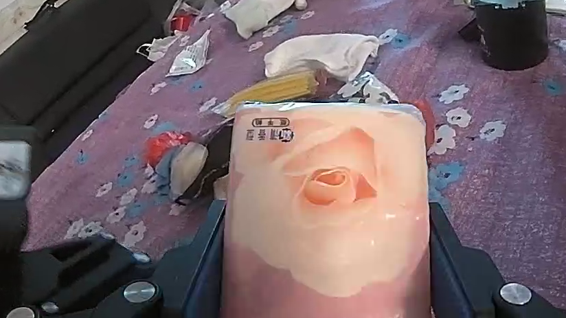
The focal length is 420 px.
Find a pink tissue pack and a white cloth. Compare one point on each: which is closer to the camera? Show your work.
Pink tissue pack: pixel (326, 273), depth ≈ 9.6 cm
White cloth: pixel (341, 55), depth ≈ 37.7 cm
Compare the depths: 9.6 < 37.7
Answer: pink tissue pack
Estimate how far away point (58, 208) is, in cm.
38.3
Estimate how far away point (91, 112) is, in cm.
120.0
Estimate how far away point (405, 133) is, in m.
0.12
